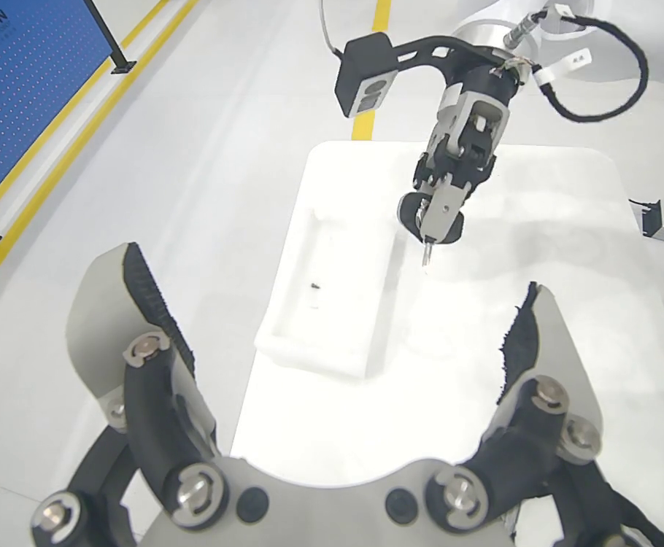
**Say the depth of the shallow white foam tray at (330, 293).**
In this image, the depth of the shallow white foam tray at (330, 293) is roughly 56 cm.

**Please compare point (73, 1) and point (187, 335) and say which is nearer to the camera.**
Looking at point (73, 1) and point (187, 335), the camera sits closer to point (187, 335).

**What distance is there between the shallow white foam tray at (330, 293) and point (138, 60)?**
distance from the shallow white foam tray at (330, 293) to point (138, 60) is roughly 274 cm

**Given point (138, 60) and point (207, 243), return the one farther from the camera.**
Of point (138, 60) and point (207, 243), the more remote from the camera is point (138, 60).

**depth from camera for point (378, 22)**
Relative to the camera, point (378, 22) sits at a depth of 224 cm.

**Along the viewing direction, how far away is point (482, 44)?**
From the look of it, point (482, 44) is 27 cm from the camera.

